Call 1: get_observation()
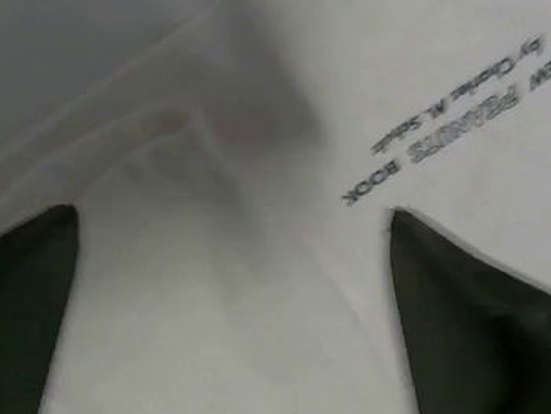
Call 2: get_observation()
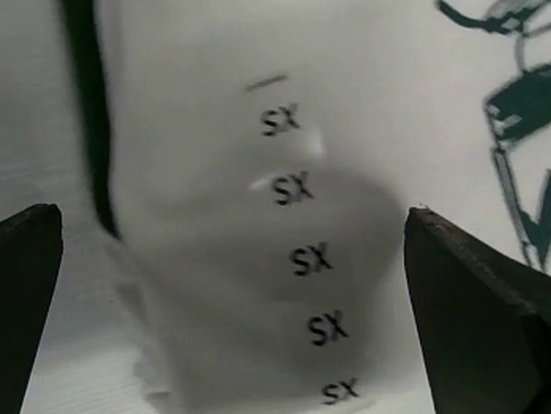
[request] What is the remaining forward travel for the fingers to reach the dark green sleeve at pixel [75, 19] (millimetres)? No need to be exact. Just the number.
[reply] 29
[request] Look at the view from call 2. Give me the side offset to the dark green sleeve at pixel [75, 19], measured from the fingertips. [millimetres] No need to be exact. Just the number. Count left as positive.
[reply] 34
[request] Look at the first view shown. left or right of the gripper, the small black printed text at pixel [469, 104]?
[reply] right
